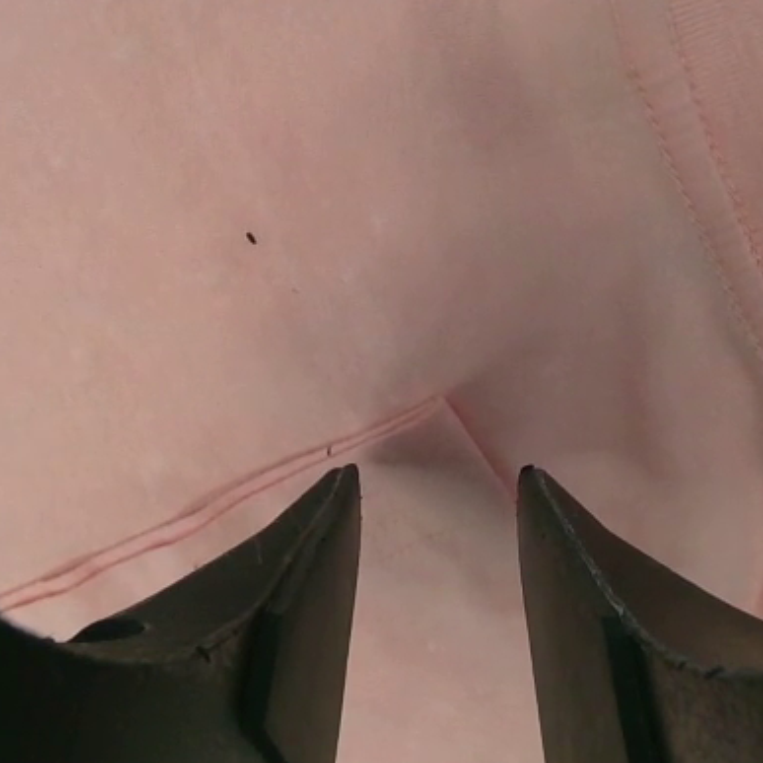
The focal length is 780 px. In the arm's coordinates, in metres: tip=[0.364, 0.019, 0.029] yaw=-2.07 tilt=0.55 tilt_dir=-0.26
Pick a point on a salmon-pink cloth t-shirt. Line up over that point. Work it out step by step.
Salmon-pink cloth t-shirt: pixel (198, 209)
Spot straight below the gripper: (450, 447)
Error right in the image ~ -0.050 m
Error up in the image ~ 0.050 m
Image right, in the arm's axes = (cos(yaw), sin(yaw)) = (cos(-2.07), sin(-2.07)) = (-0.479, -0.878)
Image up, in the arm's axes = (-sin(yaw), cos(yaw)) = (0.878, -0.479)
Move = error right * image right + error up * image up = -0.050 * (-0.479, -0.878) + 0.050 * (0.878, -0.479) = (0.068, 0.020) m
Goal = tip + move = (0.364, 0.019) + (0.068, 0.020) = (0.432, 0.039) m
Length of the move = sqrt(0.068**2 + 0.020**2) = 0.071 m
Lined up to begin with (within 0.02 m)? 0.071 >= 0.02, so no
